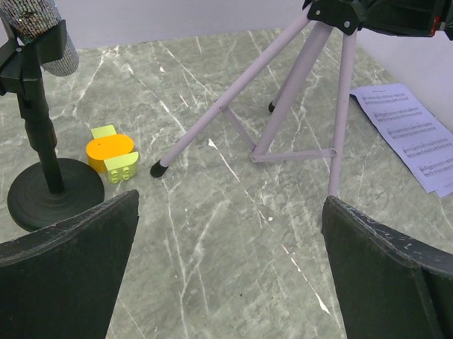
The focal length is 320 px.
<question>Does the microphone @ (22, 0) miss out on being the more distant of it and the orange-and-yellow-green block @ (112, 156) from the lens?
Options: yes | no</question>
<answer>yes</answer>
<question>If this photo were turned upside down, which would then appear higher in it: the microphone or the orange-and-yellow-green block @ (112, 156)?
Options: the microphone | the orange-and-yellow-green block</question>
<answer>the orange-and-yellow-green block</answer>
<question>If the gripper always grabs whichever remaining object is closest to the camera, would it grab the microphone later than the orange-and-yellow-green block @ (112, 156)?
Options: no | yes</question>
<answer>no</answer>
